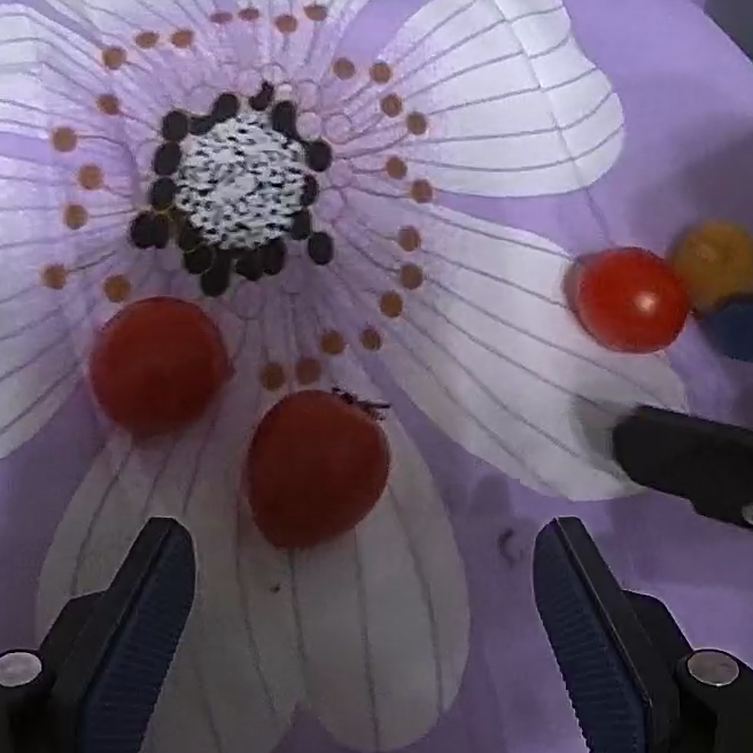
**Question:** Not the length, the width: how wide is the dark tomato at (x=158, y=355)?
A: 1 cm B: 3 cm
**Answer:** B

**Question:** Find the depth of the dark tomato at (x=158, y=355).
A: 13 cm B: 25 cm C: 46 cm
**Answer:** A

